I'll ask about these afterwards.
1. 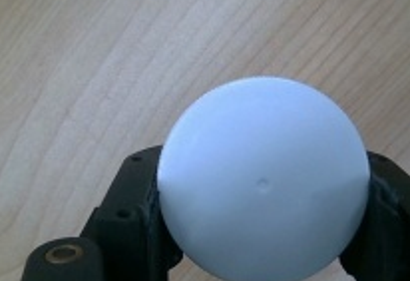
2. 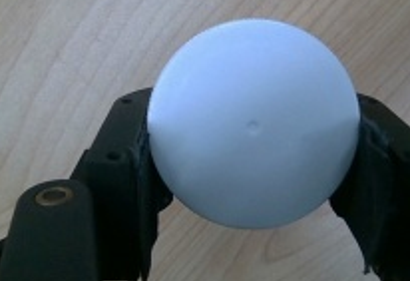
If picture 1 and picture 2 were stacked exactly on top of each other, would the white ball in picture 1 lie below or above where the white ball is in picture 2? below
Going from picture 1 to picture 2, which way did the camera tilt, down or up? down
